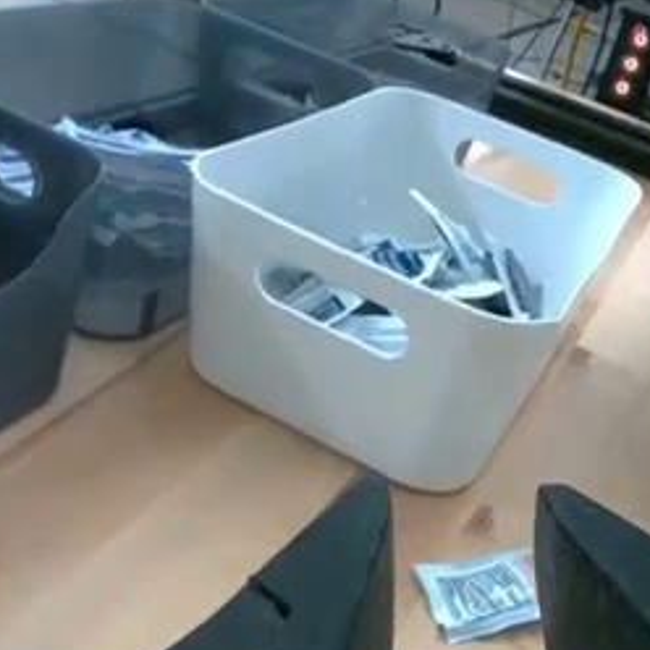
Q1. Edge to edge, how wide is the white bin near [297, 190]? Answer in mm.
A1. I'd say 147 mm.

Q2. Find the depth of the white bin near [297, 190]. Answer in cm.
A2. Depth: 37.5 cm.

